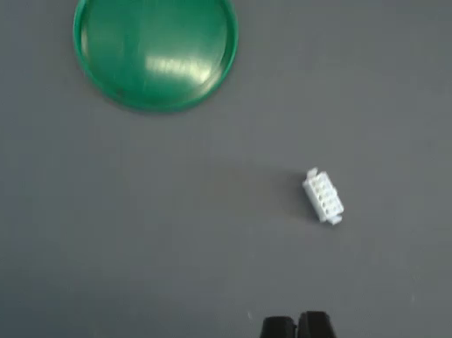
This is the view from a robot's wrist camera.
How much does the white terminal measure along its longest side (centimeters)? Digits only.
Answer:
3.3
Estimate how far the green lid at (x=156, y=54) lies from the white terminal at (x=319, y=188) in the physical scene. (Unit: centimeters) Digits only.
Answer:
11.6
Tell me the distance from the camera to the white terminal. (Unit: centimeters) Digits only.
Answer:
28.3
